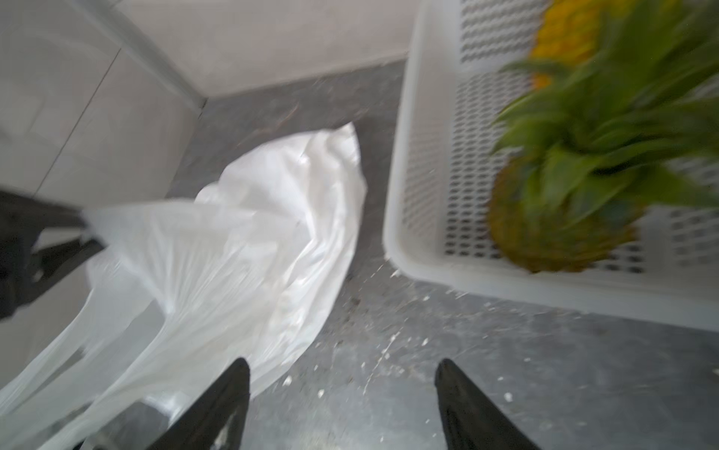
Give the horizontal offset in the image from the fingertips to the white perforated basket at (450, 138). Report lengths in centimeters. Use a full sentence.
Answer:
Relative to the jaws, the side-to-side position of the white perforated basket at (450, 138) is 14.3 cm right.
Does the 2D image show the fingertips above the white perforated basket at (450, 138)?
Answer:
No.
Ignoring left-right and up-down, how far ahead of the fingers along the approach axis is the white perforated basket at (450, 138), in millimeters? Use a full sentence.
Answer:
Along where the gripper points, the separation between its tips and the white perforated basket at (450, 138) is 304 mm.
